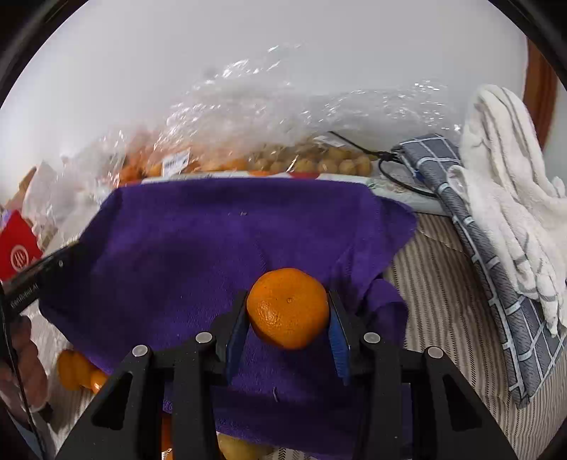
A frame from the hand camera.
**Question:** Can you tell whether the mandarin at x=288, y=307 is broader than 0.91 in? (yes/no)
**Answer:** Yes.

